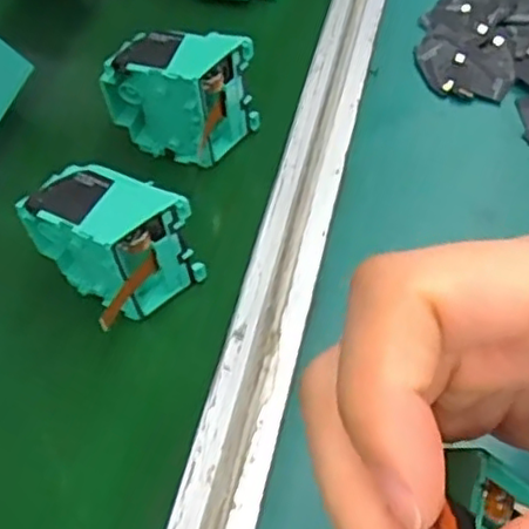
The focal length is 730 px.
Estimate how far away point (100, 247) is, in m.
0.354
